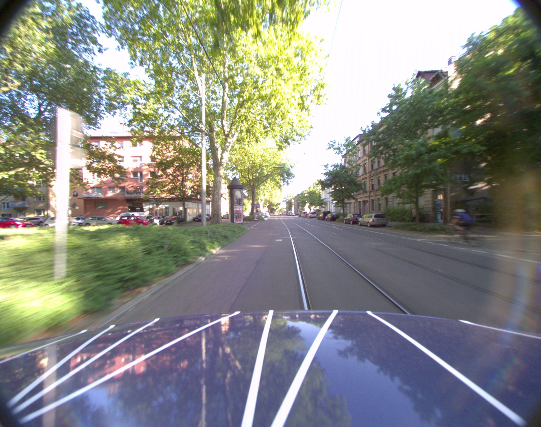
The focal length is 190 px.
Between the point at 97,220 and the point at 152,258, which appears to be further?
the point at 97,220

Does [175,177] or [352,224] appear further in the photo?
[175,177]

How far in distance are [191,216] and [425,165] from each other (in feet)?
119

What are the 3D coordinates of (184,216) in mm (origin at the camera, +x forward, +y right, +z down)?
(29536, -13485, 126)

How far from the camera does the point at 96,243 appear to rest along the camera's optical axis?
5131 mm

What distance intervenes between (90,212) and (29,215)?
11.0 metres

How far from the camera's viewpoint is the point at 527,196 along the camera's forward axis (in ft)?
40.0

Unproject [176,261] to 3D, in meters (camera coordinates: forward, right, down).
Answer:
(5.66, -2.83, 1.35)

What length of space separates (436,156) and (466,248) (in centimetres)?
635

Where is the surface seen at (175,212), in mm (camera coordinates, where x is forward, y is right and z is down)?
(35706, -18074, -666)

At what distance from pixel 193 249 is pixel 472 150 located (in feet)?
54.1

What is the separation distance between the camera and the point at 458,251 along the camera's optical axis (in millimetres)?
7998

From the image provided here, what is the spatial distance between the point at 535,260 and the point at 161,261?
39.4 feet

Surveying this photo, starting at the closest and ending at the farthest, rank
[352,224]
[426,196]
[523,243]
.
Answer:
[523,243] → [426,196] → [352,224]

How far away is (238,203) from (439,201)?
20476 millimetres

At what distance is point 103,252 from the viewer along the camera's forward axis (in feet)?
15.3

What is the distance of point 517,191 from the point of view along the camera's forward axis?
12592 mm

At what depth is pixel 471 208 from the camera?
18181 millimetres

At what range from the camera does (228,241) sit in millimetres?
10669

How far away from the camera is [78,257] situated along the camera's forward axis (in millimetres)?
4243

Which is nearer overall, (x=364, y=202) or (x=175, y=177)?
(x=175, y=177)

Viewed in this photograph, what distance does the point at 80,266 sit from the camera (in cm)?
371

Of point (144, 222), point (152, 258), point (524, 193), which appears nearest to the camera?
point (152, 258)
